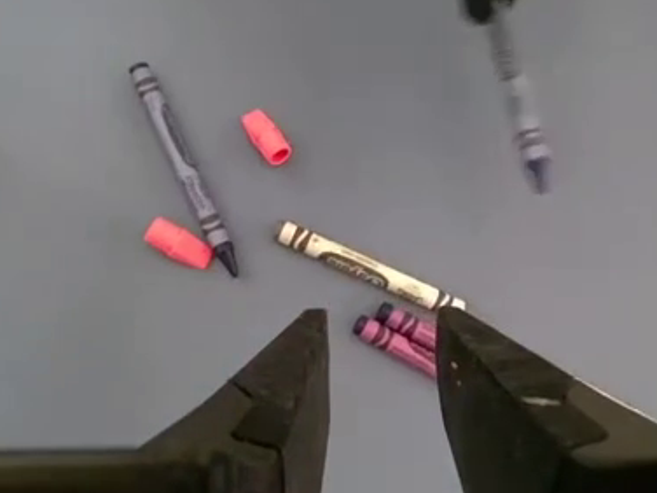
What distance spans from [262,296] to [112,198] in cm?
6.9

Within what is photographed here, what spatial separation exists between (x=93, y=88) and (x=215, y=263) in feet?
0.282

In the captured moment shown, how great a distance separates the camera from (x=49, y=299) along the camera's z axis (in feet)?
0.679

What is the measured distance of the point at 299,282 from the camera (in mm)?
220

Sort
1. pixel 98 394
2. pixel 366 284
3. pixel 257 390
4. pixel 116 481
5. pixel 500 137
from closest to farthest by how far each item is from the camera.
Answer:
pixel 116 481
pixel 257 390
pixel 98 394
pixel 366 284
pixel 500 137

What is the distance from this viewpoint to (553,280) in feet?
0.770

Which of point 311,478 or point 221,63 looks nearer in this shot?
point 311,478

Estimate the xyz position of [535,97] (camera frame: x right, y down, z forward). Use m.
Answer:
(0.092, -0.066, 0.252)

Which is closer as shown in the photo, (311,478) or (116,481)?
(116,481)

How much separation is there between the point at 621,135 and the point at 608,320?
0.276 ft

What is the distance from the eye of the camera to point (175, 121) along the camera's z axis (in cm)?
22.7

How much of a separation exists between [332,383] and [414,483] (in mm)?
47

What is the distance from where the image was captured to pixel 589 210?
244 mm

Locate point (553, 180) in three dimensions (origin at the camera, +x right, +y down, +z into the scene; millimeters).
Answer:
(96, -28, 244)

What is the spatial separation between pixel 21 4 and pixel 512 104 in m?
0.209

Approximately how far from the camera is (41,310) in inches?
8.10

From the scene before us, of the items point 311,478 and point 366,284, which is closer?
point 311,478

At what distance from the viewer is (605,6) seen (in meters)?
0.267

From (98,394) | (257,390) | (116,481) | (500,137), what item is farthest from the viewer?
(500,137)

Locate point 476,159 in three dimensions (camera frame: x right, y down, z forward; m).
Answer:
(0.063, -0.037, 0.242)

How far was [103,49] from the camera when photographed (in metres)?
0.230

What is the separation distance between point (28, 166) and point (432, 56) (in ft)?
0.562

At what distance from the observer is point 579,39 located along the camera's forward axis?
0.262 m
